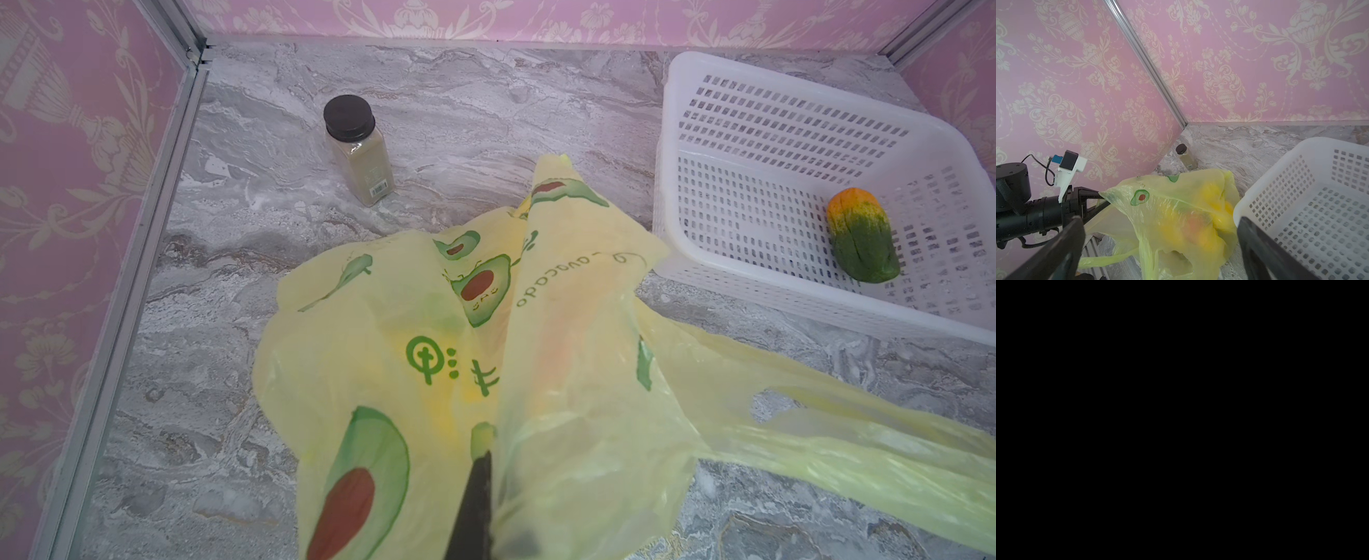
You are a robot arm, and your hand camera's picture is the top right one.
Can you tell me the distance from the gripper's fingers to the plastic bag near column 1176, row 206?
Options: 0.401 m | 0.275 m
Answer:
0.275 m
